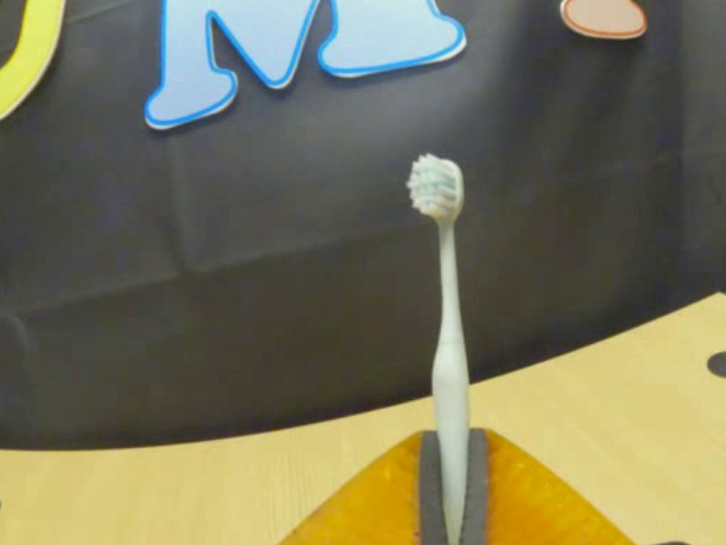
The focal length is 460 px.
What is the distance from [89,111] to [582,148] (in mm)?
682

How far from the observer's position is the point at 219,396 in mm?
590

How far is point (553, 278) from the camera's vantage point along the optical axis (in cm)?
60.0

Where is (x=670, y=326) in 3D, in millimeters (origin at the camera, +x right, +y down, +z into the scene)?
(390, 85, 477)

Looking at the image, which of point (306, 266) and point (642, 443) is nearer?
point (642, 443)

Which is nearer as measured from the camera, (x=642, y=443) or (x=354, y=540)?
(x=354, y=540)

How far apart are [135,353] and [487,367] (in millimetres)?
502

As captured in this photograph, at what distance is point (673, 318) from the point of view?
1.614 feet

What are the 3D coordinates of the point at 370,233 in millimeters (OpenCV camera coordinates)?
(8, -55, 563)

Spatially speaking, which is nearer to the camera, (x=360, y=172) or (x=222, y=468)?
(x=222, y=468)

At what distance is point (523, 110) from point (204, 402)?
0.633m

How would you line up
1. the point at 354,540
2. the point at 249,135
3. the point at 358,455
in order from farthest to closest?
the point at 249,135
the point at 358,455
the point at 354,540

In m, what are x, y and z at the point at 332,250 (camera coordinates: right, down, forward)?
(-0.039, -0.031, 0.564)

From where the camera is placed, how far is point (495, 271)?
1.921ft

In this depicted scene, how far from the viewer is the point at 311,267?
566mm

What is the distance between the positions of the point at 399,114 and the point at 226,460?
0.498 metres

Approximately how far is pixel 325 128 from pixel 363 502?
507 millimetres

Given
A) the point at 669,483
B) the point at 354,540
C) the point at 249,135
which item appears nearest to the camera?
the point at 354,540

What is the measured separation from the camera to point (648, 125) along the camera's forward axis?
55.4cm

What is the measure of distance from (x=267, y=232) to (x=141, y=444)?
42.6 cm

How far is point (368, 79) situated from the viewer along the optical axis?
1.683ft

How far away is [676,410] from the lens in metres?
0.337

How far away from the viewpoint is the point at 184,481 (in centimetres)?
40.4
